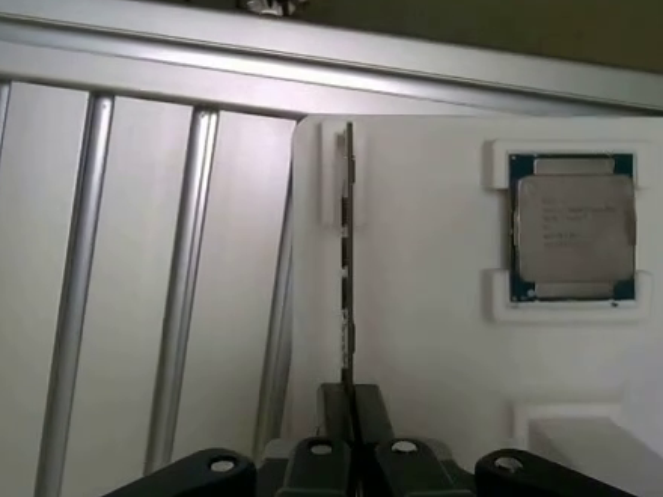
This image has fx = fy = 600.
Q1. width of the square silver chip located at column 573, row 219 in millimetres?
A1. From the image, the width of the square silver chip located at column 573, row 219 is estimated at 42 millimeters.

